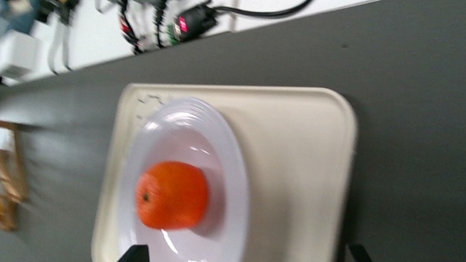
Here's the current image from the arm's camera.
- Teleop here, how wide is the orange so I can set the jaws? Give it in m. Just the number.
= 0.068
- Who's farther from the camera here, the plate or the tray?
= plate
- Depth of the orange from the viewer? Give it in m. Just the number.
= 0.302
